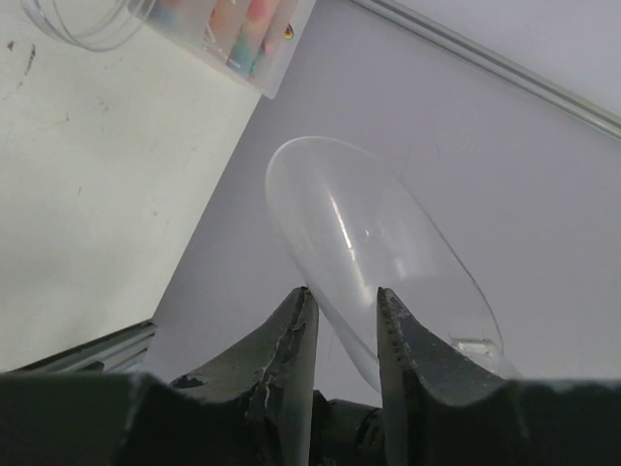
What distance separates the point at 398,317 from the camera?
0.104 m

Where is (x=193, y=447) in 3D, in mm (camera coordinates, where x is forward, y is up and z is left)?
(45, -22, 12)

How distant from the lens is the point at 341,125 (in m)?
0.782

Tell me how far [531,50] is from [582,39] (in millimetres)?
91

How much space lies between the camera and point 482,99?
77.0 cm

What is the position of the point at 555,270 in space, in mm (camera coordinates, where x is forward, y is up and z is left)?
(752, -67, -444)

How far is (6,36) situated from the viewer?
0.242 m

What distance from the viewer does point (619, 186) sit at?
0.751 meters

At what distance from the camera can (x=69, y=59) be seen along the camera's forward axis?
0.964 feet

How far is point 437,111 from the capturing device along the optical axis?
0.773 m

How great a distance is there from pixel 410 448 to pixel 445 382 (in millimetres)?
12

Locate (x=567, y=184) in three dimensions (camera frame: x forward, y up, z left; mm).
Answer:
(755, 89, -469)

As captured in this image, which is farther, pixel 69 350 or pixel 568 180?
pixel 568 180

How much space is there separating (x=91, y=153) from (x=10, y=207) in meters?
0.082

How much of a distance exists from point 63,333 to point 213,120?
322mm

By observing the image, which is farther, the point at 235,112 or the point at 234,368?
the point at 235,112

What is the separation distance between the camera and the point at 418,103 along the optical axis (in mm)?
776

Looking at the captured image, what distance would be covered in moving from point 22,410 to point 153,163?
0.492 metres

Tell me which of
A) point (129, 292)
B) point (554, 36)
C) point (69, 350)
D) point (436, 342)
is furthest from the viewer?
point (554, 36)

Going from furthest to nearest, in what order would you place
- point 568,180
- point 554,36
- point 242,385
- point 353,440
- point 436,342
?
point 568,180
point 554,36
point 353,440
point 436,342
point 242,385

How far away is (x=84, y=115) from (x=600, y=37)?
69.5 cm

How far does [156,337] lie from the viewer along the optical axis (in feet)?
2.596

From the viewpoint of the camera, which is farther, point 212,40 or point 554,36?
point 554,36
